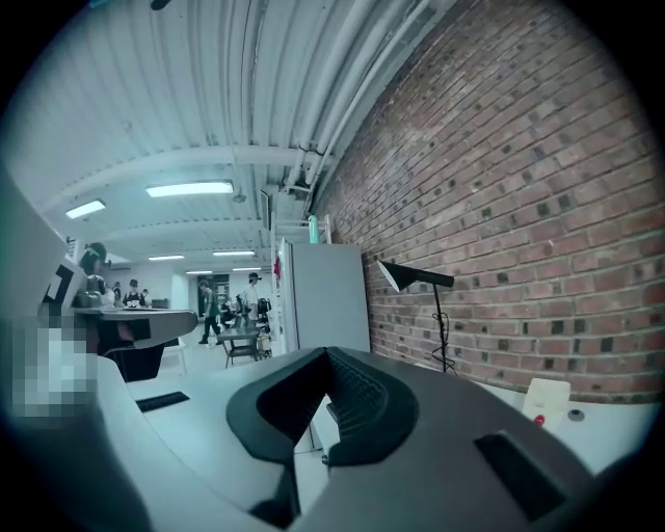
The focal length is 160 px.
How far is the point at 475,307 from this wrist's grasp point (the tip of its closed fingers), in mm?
665

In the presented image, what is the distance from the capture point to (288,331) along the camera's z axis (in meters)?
0.85

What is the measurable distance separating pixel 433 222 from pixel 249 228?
3320 mm

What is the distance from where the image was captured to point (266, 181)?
6.837 feet

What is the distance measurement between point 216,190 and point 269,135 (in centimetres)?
87.7

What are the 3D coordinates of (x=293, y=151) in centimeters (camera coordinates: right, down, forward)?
(-43.9, -139.1, 156.8)

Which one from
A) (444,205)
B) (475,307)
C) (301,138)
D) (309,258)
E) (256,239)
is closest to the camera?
(475,307)

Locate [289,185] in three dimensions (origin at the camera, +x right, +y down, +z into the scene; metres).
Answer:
(-0.528, -1.070, 1.828)

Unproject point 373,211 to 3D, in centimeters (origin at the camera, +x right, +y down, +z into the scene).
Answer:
(29.7, -40.5, 103.9)

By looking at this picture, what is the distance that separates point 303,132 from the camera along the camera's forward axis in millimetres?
1085

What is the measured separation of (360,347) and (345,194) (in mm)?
1302

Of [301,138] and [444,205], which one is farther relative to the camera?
[301,138]

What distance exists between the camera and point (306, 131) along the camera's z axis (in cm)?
107.4

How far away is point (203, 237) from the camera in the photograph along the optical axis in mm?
2999

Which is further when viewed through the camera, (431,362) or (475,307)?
(431,362)

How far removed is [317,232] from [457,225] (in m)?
0.80

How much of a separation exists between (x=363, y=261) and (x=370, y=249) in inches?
5.02

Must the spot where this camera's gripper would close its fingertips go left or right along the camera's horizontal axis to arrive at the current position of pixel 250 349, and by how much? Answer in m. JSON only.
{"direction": "left", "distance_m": 1.175}

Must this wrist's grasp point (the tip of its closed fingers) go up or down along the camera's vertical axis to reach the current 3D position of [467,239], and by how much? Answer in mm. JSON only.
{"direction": "up", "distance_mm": 169}

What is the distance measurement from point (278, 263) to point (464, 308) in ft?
3.52

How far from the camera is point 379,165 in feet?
3.06

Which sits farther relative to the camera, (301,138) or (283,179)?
(283,179)

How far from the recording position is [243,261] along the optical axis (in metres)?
3.66

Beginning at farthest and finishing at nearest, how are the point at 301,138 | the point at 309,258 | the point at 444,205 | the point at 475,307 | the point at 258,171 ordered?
1. the point at 258,171
2. the point at 301,138
3. the point at 309,258
4. the point at 444,205
5. the point at 475,307

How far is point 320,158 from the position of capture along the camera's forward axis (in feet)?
4.50

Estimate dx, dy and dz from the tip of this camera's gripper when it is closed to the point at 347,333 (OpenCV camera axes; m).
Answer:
(0.112, 0.350, 0.844)

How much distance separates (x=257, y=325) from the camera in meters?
2.55
